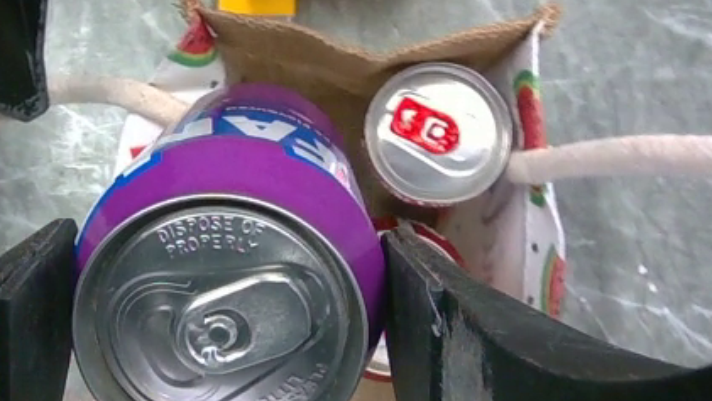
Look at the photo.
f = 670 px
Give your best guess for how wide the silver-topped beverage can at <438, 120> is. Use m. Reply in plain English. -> Roughly 0.051 metres.
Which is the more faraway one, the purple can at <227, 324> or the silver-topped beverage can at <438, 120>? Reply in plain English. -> The silver-topped beverage can, I'd say.
